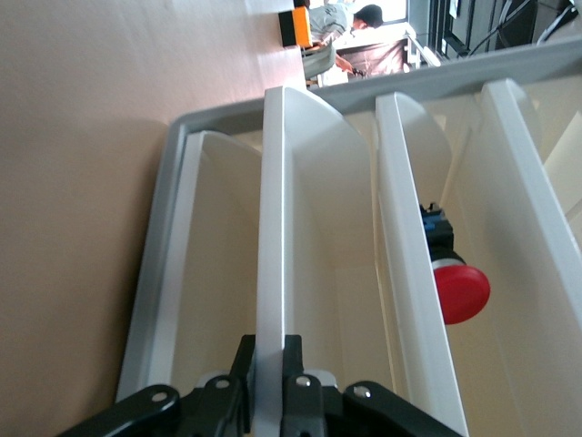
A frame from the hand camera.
### I'm checking: the spot at pixel (155, 415) further than 9.2 inches from the camera?
No.

### Which lies at a shorter distance from the camera: the spot at pixel (122, 292) or the drawer near (272, 299)?
The drawer near (272, 299).

### Is the gap between the camera and the spot at pixel (158, 354) smaller than 4 inches?
No.

### In the actual world, the spot at pixel (235, 116) is how far from the drawer near (272, 299) in inches?
5.2 inches.

### Is the spot at pixel (5, 297) more in the foreground than the spot at pixel (496, 323)?
Yes.

### What's the depth to the spot at pixel (22, 281) in inches?
5.1 inches.

### Give me the depth of the spot at pixel (235, 116). In inches, please.
9.1 inches.

